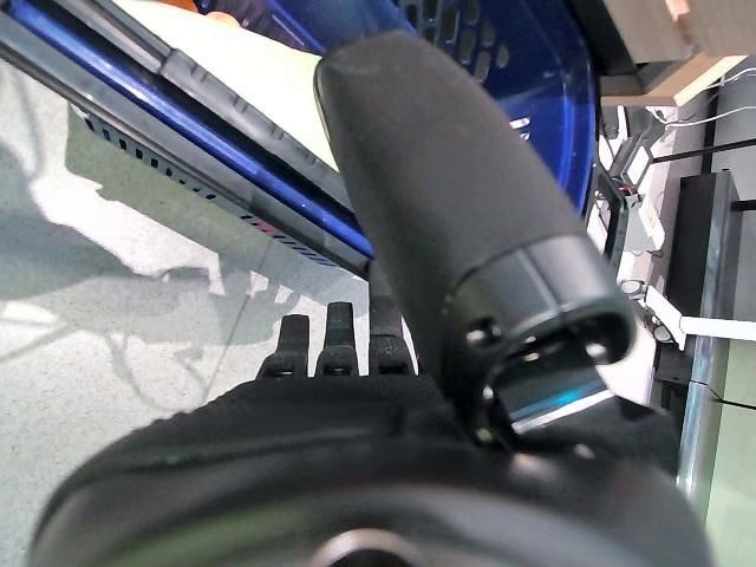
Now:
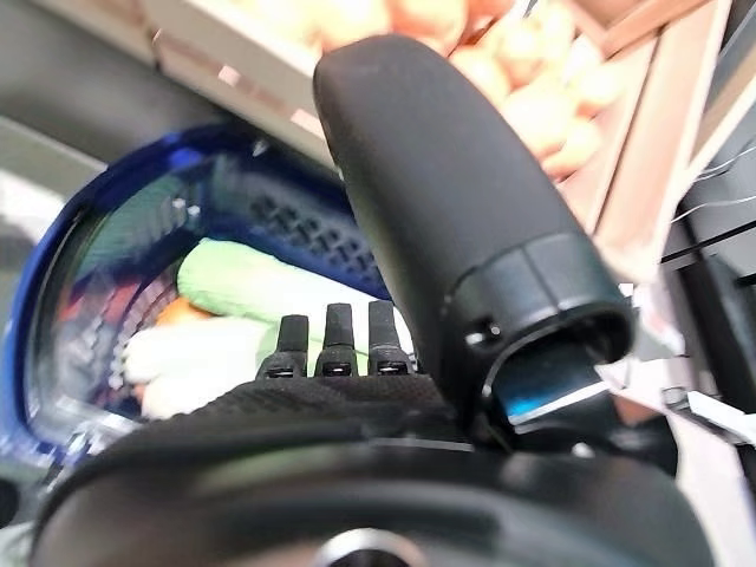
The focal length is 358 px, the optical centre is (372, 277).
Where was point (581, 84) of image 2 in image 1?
out of view
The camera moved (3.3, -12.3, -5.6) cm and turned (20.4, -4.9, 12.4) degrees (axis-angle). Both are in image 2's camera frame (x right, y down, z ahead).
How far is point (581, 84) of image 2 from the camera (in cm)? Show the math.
Same point in image 1: out of view, so can't triangulate
Depth by eye ≈ 40.1 cm
